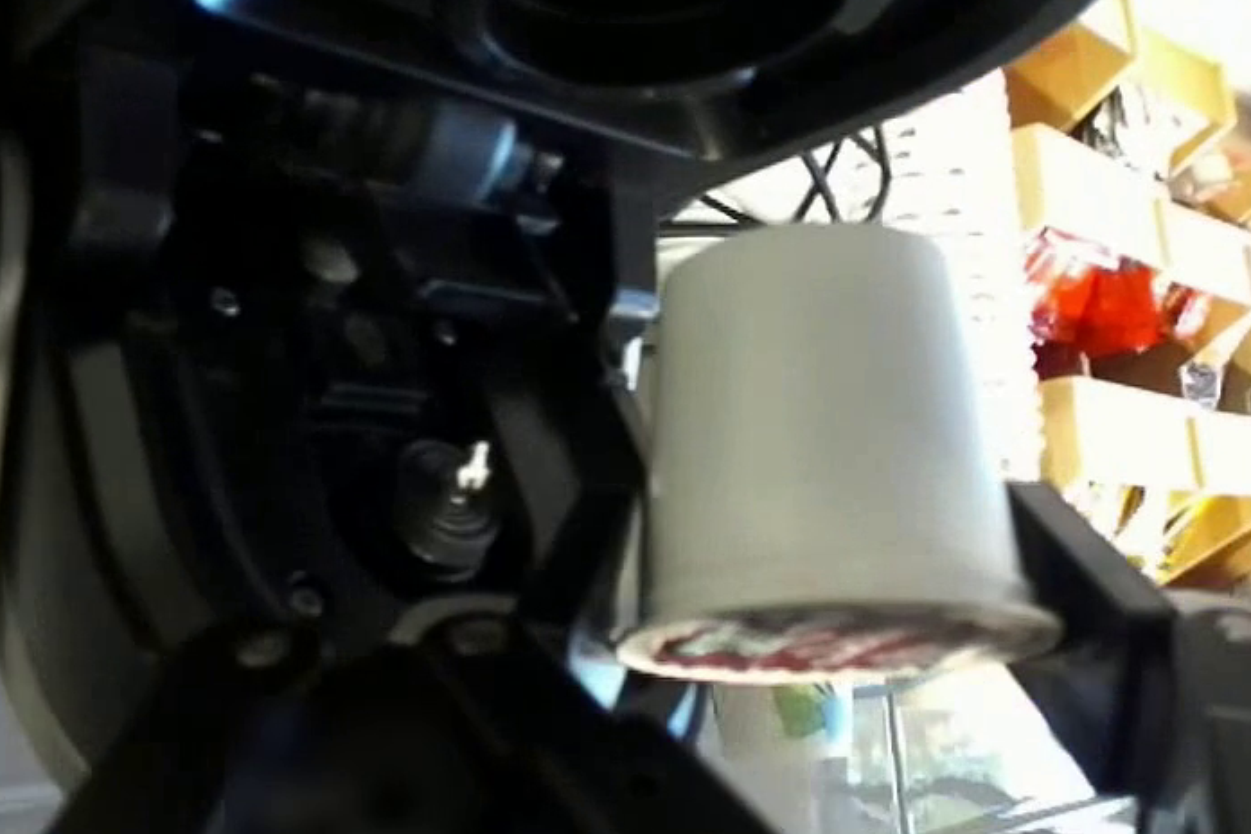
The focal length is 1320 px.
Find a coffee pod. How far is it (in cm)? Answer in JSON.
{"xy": [834, 576], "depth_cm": 13.3}
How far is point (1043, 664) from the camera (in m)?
0.15
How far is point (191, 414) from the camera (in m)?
0.17
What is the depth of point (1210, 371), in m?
1.02
